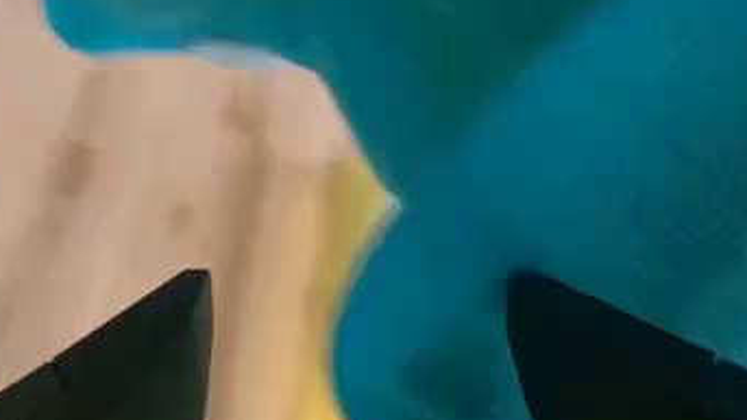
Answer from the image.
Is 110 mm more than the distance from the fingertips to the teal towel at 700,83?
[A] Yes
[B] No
A
